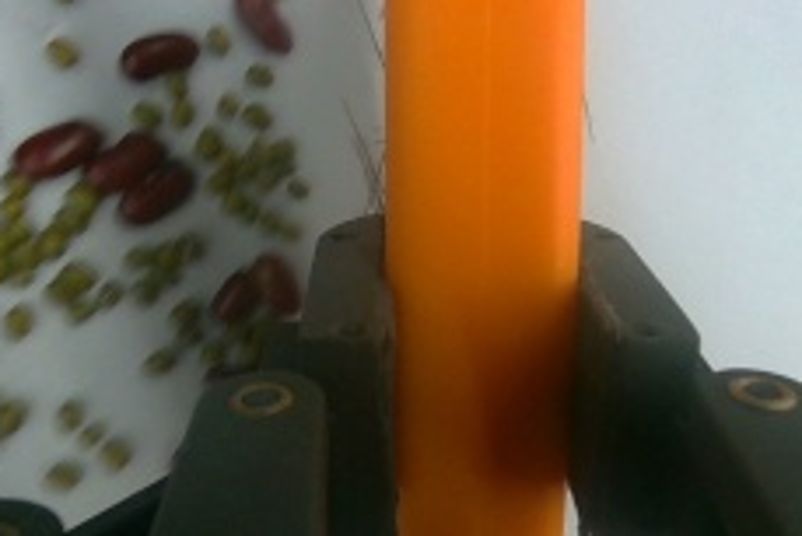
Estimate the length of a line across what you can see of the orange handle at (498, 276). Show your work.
Physical size ≈ 1.9 cm
Edges: (390, 276), (576, 276)
Size in pixels = 576 − 390 = 186 px
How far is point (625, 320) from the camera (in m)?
0.070
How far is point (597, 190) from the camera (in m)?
0.199
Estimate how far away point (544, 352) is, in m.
0.077
